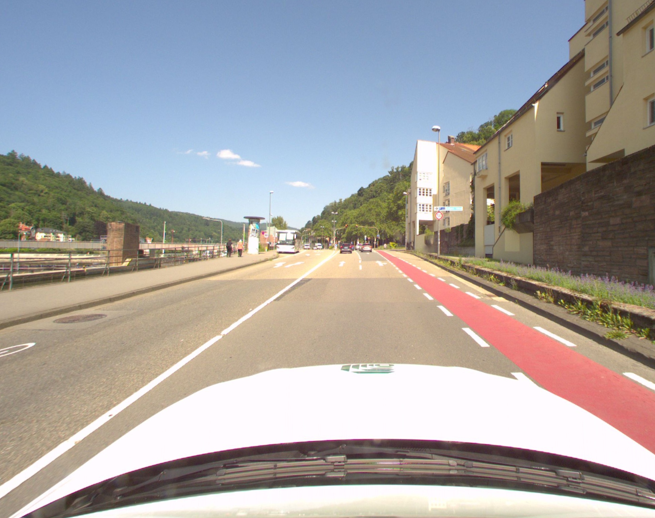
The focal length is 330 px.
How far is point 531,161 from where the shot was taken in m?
18.2

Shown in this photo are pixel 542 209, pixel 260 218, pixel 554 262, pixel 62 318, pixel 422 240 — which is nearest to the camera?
pixel 62 318

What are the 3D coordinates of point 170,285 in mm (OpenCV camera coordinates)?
(-5723, 942, 12971)

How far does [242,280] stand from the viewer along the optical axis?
14.8 meters

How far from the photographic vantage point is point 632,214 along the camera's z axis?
8542 millimetres

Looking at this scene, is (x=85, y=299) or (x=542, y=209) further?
(x=542, y=209)

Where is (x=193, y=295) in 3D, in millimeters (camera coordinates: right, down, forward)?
(-3921, 1054, 10353)

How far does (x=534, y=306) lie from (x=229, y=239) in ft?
89.9

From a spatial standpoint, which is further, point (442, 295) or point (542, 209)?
point (542, 209)

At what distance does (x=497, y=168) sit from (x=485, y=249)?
6.56m

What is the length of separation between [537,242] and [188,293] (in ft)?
51.4

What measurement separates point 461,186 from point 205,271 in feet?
129

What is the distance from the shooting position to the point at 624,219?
8844 millimetres

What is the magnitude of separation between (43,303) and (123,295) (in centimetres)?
186

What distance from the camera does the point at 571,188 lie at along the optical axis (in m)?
11.7

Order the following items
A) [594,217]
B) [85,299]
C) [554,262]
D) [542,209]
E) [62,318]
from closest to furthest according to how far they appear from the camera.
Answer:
[62,318], [85,299], [594,217], [554,262], [542,209]

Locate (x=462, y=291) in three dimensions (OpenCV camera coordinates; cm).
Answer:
(410, 95, 953)

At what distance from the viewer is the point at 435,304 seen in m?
7.59

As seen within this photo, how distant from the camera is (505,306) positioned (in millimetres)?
7135

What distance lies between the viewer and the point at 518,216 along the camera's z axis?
17.2 m

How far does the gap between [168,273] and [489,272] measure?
543 inches

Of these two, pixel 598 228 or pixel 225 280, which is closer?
pixel 598 228

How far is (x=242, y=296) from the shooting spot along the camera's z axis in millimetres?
9989
